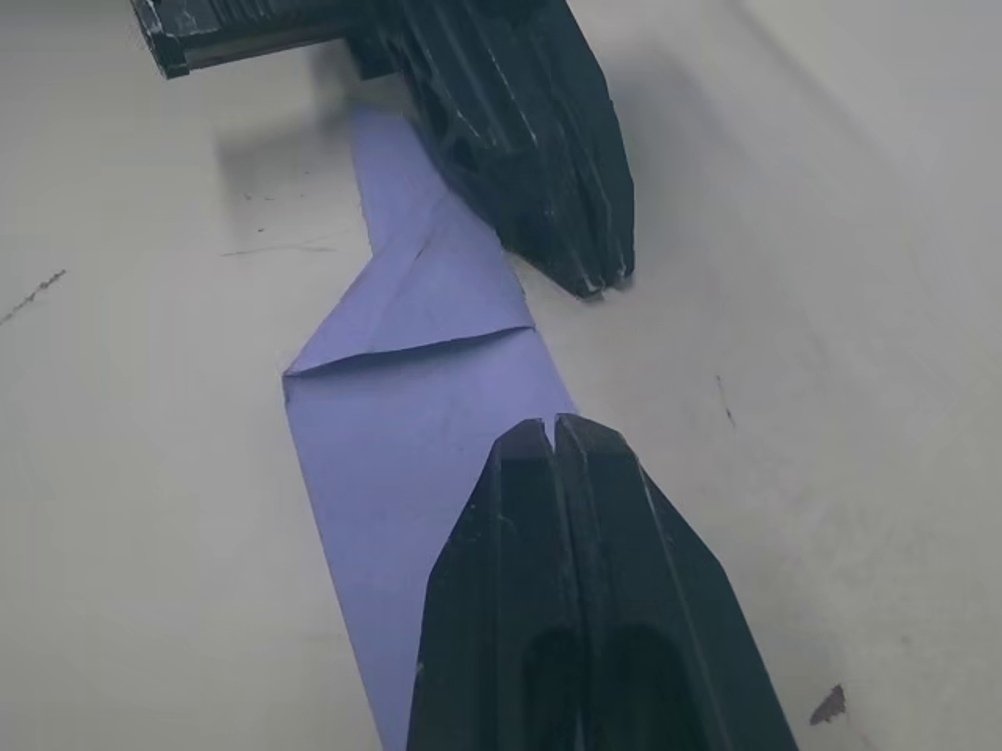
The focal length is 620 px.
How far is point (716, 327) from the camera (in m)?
0.119
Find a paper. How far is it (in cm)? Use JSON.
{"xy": [429, 360], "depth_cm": 11.0}
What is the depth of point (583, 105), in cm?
11.5
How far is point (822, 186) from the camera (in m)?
0.138
